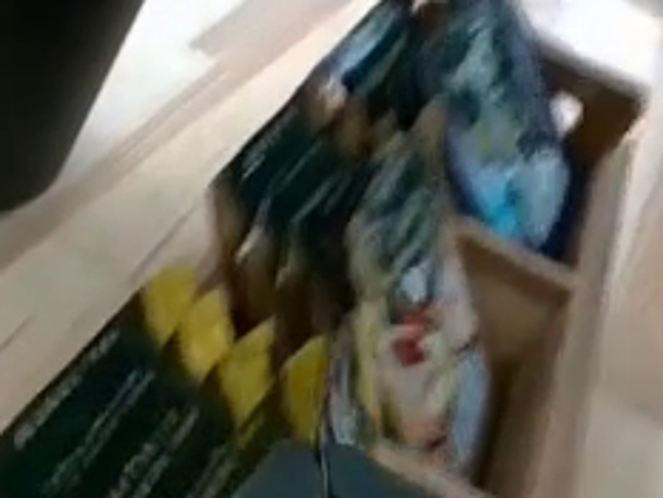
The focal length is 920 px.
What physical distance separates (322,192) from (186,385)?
2.23 inches

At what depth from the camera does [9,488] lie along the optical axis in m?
0.113

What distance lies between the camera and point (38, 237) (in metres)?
0.237

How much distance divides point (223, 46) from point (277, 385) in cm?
22.4

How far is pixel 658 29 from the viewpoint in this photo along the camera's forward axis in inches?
20.53

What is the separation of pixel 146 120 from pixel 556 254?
133 mm

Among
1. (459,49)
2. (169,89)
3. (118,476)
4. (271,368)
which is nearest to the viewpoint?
(118,476)

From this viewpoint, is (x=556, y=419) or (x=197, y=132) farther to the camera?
(x=197, y=132)

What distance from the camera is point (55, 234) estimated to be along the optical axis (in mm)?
240

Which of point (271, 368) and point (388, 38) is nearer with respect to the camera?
point (271, 368)

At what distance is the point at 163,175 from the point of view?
27.5 centimetres

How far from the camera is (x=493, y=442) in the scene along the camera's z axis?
202mm

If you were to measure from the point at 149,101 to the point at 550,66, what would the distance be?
0.408 ft

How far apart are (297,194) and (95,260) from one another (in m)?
0.084

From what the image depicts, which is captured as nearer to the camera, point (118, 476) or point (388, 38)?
point (118, 476)

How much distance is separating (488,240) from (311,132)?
5.5cm

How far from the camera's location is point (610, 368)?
28.7 centimetres

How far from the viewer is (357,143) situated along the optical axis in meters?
0.195

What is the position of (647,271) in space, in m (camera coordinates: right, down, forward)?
(0.110, 0.009, 0.335)

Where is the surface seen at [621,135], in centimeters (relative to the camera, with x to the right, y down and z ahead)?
(8.4, -3.2, 28.0)

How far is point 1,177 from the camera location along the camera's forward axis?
0.226 meters

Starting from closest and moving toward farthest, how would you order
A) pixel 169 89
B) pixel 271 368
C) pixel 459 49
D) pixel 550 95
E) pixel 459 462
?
pixel 271 368, pixel 459 462, pixel 459 49, pixel 550 95, pixel 169 89

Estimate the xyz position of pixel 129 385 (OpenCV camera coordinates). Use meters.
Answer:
(-0.029, 0.020, 0.131)
